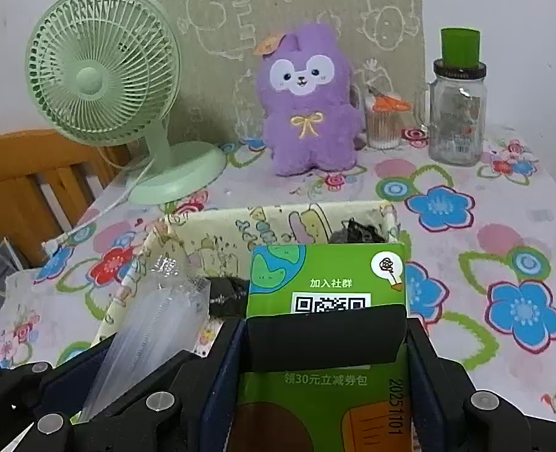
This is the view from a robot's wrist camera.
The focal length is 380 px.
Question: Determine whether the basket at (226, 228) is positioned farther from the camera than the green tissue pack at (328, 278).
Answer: Yep

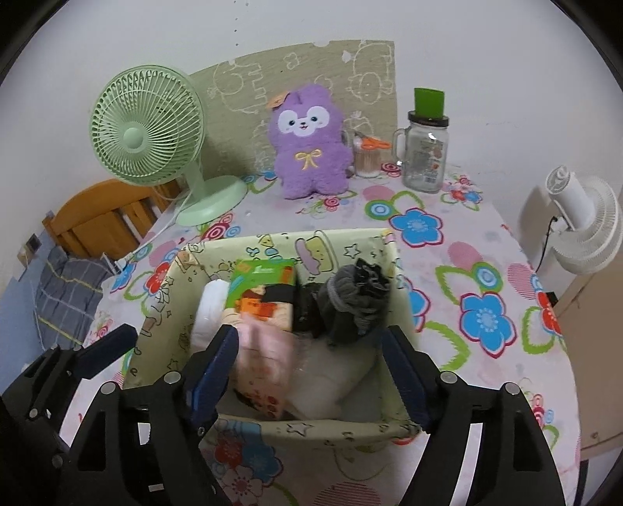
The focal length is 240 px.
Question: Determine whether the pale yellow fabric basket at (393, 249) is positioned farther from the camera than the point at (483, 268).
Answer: Nope

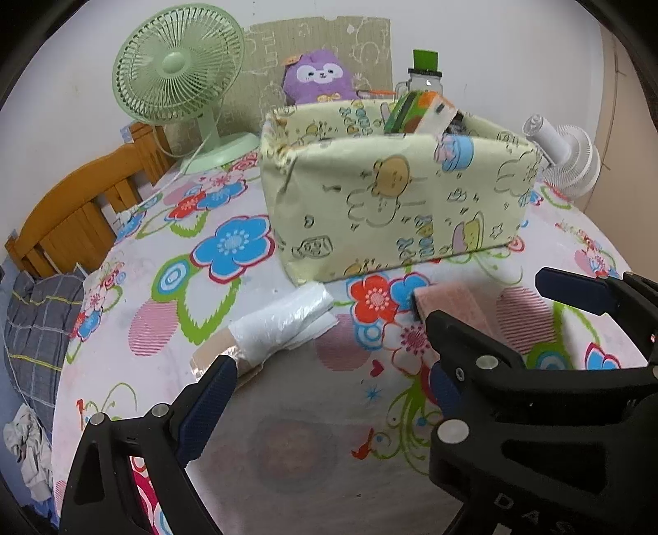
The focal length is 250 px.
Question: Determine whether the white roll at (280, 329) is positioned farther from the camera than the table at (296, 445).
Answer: Yep

